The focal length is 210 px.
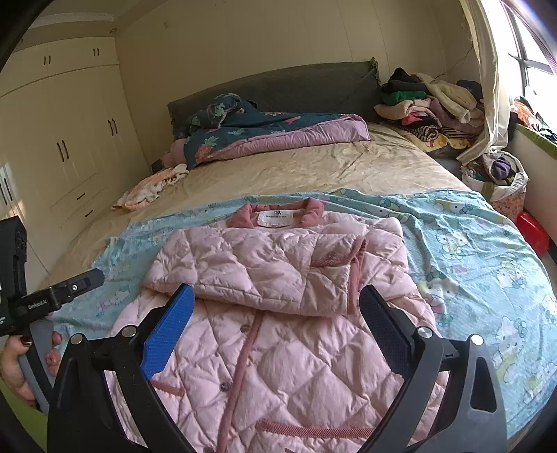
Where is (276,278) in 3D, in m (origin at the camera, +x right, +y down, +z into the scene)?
(0.000, 0.074, 0.313)

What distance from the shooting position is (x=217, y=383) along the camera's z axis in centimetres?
21.4

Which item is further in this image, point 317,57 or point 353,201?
point 317,57

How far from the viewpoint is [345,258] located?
30.3cm

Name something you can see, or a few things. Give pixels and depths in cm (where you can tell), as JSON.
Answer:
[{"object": "pink quilted jacket", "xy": [279, 314], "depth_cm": 30.0}, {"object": "light blue cartoon-print sheet", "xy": [470, 244]}]

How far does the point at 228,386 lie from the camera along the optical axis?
0.690ft

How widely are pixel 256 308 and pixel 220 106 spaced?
1448mm

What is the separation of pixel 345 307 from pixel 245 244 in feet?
0.677

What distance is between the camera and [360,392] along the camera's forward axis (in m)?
0.171

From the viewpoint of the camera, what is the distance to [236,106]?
1.373 meters

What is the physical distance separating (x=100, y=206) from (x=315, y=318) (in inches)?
98.22

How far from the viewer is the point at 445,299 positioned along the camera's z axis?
255mm

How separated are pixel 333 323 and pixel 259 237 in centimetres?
19.9

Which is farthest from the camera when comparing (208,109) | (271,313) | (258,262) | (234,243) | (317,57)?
(317,57)

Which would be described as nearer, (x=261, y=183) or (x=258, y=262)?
(x=258, y=262)

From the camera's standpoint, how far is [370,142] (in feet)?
3.455

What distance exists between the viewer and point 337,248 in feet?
1.048

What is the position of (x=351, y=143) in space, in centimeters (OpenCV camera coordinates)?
(42.7, -48.9, 110.5)
